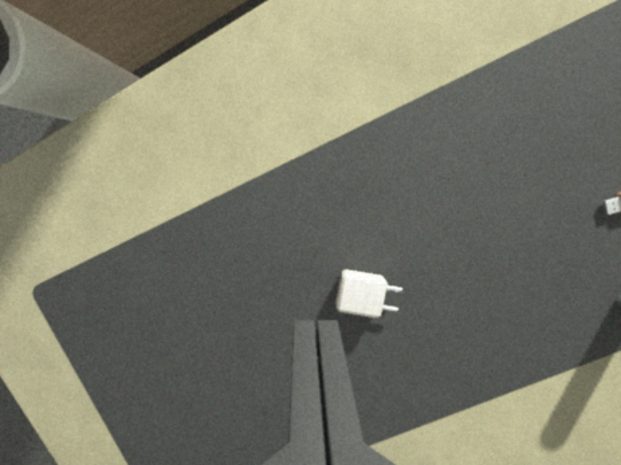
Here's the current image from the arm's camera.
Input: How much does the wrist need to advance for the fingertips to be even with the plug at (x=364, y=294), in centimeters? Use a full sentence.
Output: To be level with the plug at (x=364, y=294), the gripper must still advance 22.8 centimeters.
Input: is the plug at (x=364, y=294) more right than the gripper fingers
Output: yep
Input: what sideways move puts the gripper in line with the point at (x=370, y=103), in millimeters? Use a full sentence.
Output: The left/right displacement of the point at (x=370, y=103) relative to the tool tip is 70 millimeters right.
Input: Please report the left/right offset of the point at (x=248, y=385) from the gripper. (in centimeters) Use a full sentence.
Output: Measured left/right from the fingertips, the point at (x=248, y=385) sits 4.1 centimeters left.
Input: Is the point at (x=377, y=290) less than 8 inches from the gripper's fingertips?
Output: nope
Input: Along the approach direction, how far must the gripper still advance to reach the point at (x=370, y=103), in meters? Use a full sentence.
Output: The approach-axis offset between the TCP and the point at (x=370, y=103) is 0.322 meters.
